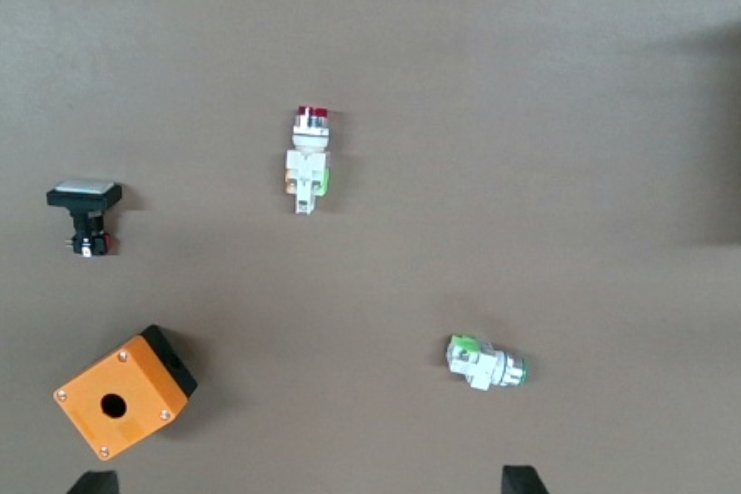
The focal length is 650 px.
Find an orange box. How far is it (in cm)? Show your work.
Position in the image: (137, 389)
Edge pixels: (104, 359), (152, 431)
Size in the image = √((152 - 104)² + (431 - 359)²) = 87 px
True size ≈ 7.0 cm
Depth = focal length × true size / size in the image = 650 × 7.0 / 87 = 52.3 cm
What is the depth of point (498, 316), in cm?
55.2
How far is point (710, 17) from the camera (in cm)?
49.3
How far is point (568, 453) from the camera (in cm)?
57.4
